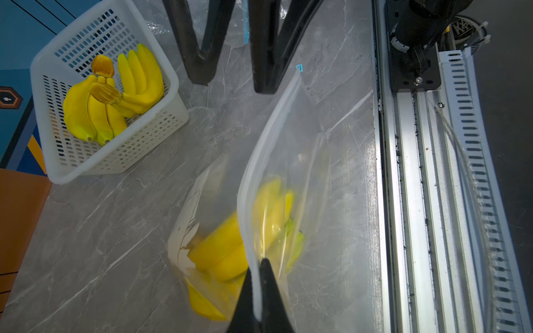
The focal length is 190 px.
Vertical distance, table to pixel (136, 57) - 52 millimetres
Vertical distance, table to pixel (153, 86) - 48 millimetres
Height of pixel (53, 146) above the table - 98 millimetres
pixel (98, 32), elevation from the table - 71 millimetres
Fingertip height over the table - 221 millimetres
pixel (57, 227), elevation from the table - 0 millimetres
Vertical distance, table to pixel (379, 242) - 0 millimetres
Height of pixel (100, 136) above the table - 75 millimetres
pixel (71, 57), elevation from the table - 69 millimetres
